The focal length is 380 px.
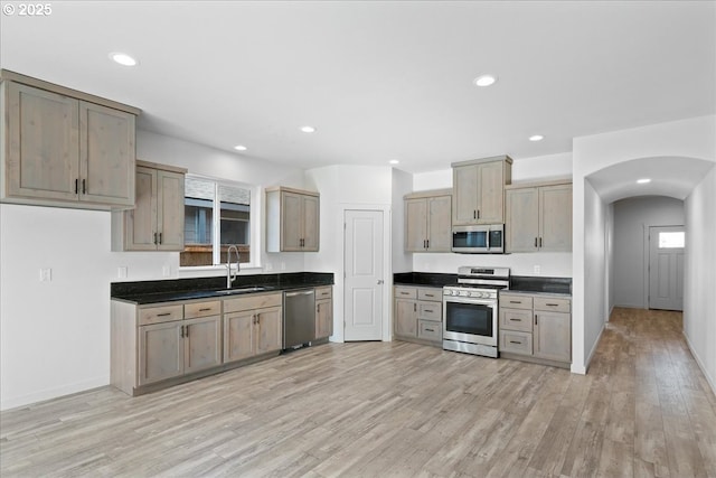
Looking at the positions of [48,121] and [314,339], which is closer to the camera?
[48,121]

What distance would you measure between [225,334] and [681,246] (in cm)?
1014

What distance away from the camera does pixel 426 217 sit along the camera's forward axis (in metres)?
6.20

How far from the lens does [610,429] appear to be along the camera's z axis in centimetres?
307

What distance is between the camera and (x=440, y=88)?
3.21 metres

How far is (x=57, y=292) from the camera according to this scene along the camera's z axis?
3.69 metres

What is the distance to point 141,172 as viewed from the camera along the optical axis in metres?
4.04

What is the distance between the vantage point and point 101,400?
3615 millimetres

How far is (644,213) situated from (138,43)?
10.9 m

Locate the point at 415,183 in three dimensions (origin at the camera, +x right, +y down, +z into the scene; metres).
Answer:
(1.02, -1.00, 6.77)

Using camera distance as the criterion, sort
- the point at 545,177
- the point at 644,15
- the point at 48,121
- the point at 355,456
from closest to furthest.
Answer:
the point at 644,15
the point at 355,456
the point at 48,121
the point at 545,177

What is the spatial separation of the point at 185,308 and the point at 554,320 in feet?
14.3

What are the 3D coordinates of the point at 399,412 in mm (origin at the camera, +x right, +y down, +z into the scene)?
(373, 1541, 3379)

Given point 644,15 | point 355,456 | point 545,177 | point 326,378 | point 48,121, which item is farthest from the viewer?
point 545,177

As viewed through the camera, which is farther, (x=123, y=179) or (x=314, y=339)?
(x=314, y=339)

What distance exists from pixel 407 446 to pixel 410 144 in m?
3.49

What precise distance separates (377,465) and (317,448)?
0.48 metres

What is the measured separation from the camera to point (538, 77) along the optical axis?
299 cm

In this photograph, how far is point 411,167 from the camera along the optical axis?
622cm

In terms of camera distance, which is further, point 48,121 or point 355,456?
point 48,121

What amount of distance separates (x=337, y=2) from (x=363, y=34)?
338mm

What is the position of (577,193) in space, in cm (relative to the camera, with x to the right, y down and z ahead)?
(262, -55, 453)

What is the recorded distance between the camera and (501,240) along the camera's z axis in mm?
5320
